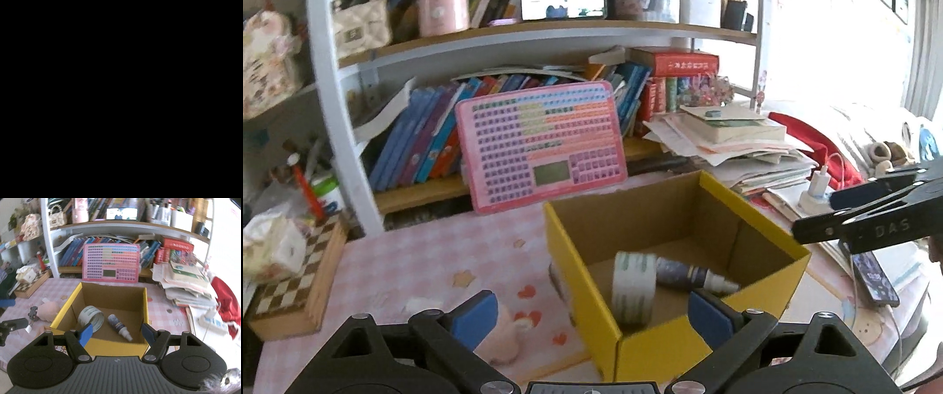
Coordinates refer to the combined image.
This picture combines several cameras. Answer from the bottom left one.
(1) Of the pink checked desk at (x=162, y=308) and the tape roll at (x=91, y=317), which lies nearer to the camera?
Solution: the tape roll
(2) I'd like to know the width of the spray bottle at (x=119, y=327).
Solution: 1.3 inches
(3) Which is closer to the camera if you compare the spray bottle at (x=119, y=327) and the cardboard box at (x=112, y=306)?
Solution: the spray bottle
